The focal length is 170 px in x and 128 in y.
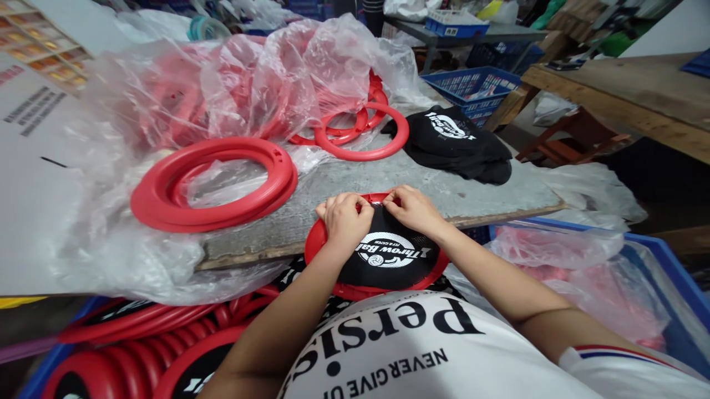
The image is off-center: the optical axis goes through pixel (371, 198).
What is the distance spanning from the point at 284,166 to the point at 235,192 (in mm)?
158

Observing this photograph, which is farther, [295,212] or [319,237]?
[295,212]

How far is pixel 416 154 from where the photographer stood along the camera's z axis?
0.493 meters

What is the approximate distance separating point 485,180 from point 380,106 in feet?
1.443

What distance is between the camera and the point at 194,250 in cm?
31.8

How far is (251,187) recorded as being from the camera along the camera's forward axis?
42.8 cm

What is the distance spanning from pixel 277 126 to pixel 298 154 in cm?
10.0

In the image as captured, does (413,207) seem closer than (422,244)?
Yes

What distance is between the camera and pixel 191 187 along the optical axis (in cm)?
41.6

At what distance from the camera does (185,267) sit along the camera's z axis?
310 mm

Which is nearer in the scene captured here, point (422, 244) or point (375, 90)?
point (422, 244)

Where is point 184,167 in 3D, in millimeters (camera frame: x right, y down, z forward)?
(-444, -99, 416)

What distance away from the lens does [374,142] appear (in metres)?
0.564

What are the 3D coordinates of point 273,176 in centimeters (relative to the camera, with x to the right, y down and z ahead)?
(-20.8, -6.2, 37.0)

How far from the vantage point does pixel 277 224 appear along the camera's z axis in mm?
387

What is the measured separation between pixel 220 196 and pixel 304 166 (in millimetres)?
221

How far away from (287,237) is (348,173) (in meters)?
0.255

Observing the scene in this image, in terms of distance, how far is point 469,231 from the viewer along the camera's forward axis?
2.734ft

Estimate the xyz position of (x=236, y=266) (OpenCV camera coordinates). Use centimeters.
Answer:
(-30.7, 20.2, 39.7)

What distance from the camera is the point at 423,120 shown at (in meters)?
0.506

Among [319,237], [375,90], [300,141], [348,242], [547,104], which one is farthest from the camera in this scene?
[547,104]

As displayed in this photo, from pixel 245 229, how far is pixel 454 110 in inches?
27.83

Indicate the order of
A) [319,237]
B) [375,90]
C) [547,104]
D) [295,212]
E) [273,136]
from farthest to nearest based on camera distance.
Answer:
1. [547,104]
2. [375,90]
3. [273,136]
4. [295,212]
5. [319,237]
